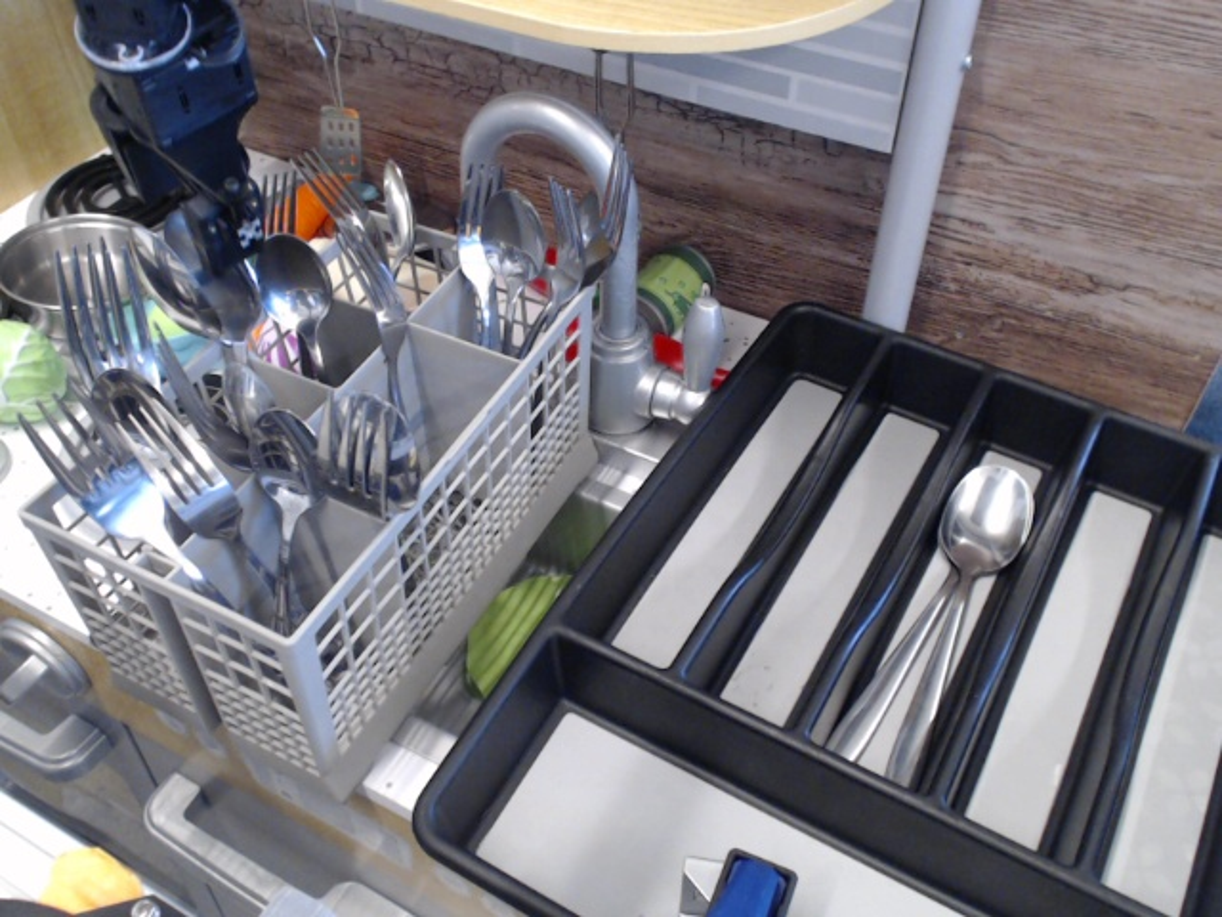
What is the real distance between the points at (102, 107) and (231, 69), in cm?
6.8
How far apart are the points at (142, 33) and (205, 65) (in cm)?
3.2
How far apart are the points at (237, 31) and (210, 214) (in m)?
0.07
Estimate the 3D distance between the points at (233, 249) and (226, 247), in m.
0.005
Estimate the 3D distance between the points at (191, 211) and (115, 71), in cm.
6.3
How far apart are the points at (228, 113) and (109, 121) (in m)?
0.06
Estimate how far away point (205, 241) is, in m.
0.47
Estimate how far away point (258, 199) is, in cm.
46.9
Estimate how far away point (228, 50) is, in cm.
43.4
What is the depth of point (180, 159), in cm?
44.7
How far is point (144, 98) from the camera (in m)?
0.42
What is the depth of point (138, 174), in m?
0.51
